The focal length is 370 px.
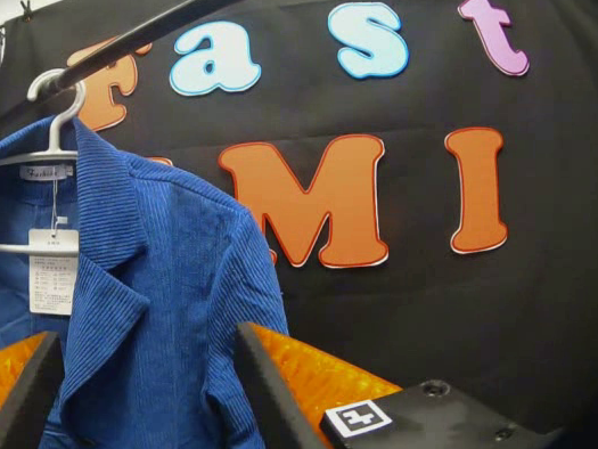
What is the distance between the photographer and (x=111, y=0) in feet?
3.251

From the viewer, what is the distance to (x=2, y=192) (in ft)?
0.892

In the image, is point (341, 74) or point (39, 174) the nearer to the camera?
point (39, 174)

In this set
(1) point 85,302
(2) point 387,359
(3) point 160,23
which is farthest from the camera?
(2) point 387,359

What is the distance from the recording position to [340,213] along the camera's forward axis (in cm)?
93.5

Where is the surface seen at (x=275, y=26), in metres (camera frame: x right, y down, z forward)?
(-0.019, -0.664, 0.973)

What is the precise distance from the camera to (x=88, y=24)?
3.233ft

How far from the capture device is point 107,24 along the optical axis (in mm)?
985

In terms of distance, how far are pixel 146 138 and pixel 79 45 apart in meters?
0.545

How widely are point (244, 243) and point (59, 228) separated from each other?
0.180 meters

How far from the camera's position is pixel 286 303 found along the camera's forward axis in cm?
92.4

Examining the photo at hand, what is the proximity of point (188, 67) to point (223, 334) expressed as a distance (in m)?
0.950

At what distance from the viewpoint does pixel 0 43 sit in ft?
3.132

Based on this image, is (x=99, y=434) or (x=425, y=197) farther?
(x=425, y=197)

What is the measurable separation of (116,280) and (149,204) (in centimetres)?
8.4

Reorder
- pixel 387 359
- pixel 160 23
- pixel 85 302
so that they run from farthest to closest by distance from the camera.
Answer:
pixel 387 359 > pixel 85 302 > pixel 160 23

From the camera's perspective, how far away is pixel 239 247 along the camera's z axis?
33.1 cm

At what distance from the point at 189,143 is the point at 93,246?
2.487 feet

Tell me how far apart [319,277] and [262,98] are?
55.8 centimetres

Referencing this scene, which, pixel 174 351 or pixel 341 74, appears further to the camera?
pixel 341 74

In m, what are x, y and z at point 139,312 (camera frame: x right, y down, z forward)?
(-0.126, 0.087, 0.278)

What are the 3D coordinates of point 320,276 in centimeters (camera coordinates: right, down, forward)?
(6.1, 14.5, 92.3)

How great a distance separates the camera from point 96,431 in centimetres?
26.0
